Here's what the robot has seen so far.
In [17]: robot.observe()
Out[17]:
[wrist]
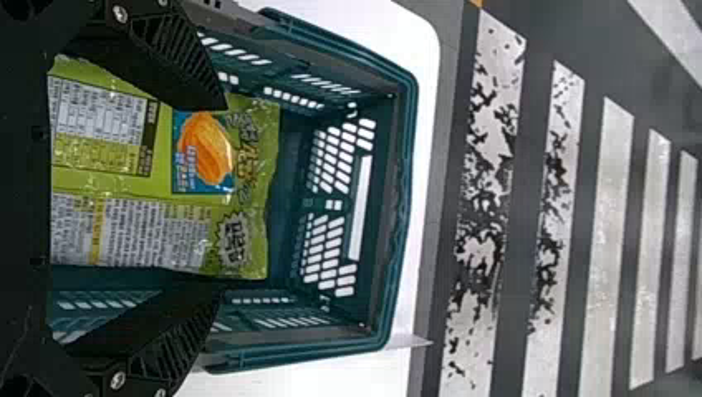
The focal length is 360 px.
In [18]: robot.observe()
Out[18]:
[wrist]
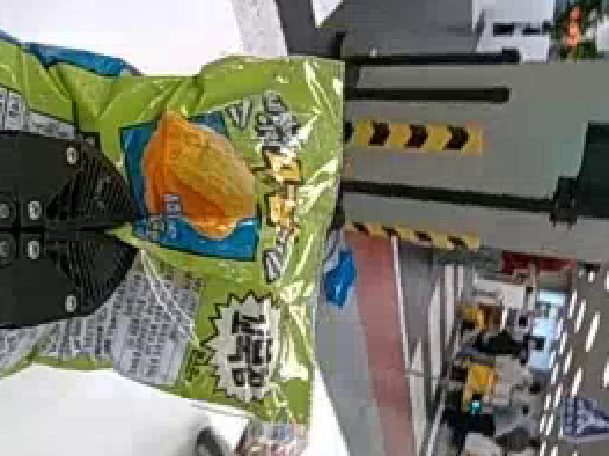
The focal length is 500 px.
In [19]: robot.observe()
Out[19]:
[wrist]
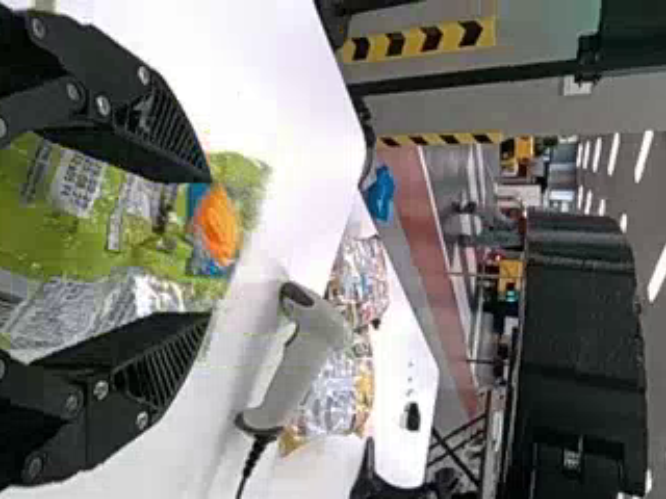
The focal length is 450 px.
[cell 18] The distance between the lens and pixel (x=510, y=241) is 2.60 m.
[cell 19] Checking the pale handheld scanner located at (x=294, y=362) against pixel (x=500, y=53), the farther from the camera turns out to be pixel (x=500, y=53).
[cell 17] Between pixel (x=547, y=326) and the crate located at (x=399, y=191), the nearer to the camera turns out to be the crate located at (x=399, y=191).
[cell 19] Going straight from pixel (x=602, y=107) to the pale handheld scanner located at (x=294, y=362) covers 2.38 m.
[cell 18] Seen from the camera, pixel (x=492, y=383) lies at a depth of 9.33 m.
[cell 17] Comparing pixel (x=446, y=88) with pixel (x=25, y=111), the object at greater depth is pixel (x=446, y=88).
